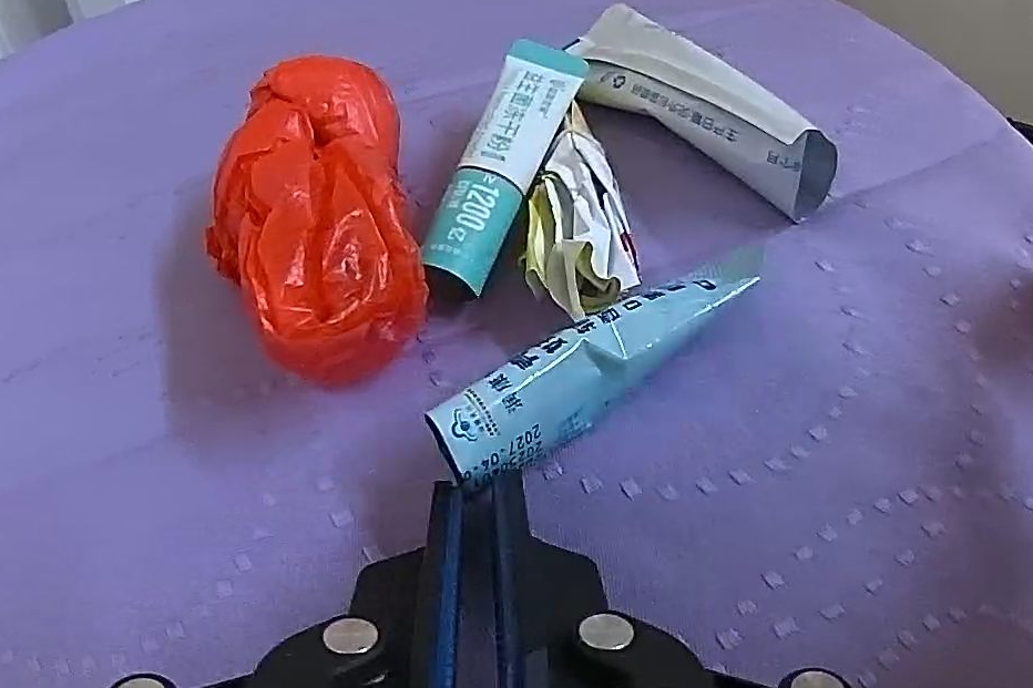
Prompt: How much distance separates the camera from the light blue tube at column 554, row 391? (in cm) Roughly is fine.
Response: 12 centimetres

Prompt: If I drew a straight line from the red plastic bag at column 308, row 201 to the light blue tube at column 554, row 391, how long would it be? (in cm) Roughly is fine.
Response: 6 centimetres

